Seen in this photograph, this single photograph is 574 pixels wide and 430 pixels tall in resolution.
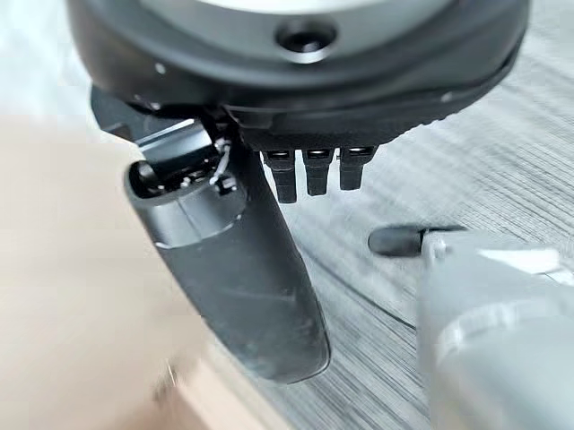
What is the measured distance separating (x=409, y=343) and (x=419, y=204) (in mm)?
277

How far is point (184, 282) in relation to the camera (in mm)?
72

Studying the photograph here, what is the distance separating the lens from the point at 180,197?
0.191 ft

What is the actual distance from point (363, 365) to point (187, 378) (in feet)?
1.264

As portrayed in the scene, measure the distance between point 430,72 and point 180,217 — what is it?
5.6 centimetres

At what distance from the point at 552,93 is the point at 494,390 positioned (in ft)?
1.972

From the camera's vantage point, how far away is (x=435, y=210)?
533 mm

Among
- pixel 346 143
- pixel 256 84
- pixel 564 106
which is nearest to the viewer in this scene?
pixel 256 84

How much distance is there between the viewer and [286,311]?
3.28 inches

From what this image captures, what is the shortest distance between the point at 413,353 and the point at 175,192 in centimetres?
60.7

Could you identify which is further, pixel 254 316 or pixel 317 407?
pixel 317 407

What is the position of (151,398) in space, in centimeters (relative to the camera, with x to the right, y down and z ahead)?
(-26.3, 34.0, 52.3)

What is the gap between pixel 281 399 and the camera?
61.3 cm

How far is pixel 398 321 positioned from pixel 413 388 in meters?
0.130

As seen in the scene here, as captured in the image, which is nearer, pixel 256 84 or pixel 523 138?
pixel 256 84

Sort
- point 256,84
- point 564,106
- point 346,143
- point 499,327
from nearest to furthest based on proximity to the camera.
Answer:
1. point 256,84
2. point 346,143
3. point 499,327
4. point 564,106

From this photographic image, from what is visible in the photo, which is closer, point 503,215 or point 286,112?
point 286,112

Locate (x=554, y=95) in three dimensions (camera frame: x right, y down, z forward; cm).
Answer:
(48.0, -22.9, 47.7)

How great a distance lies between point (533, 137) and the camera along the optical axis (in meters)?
0.488

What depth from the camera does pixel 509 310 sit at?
0.155m

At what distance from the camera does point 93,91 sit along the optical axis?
5.2 centimetres

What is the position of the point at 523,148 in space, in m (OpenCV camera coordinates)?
(0.431, -0.137, 0.492)

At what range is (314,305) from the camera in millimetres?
97
